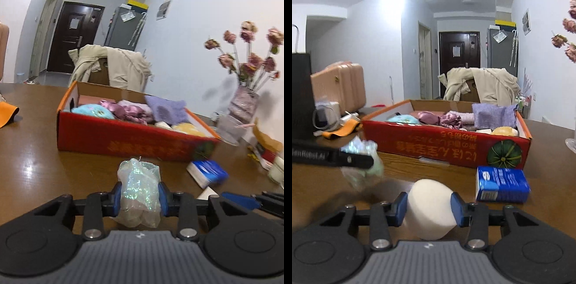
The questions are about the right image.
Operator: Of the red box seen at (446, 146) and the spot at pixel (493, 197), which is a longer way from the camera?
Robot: The red box seen at (446, 146).
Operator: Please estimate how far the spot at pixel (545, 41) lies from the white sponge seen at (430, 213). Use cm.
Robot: 171.4 centimetres.
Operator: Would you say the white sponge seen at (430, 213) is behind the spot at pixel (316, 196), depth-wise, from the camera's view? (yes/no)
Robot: No.
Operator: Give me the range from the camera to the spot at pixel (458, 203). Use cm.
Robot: 10.6 centimetres.
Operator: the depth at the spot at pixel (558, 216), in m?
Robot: 0.161 metres.
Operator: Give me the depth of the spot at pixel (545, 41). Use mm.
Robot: 1023 millimetres.
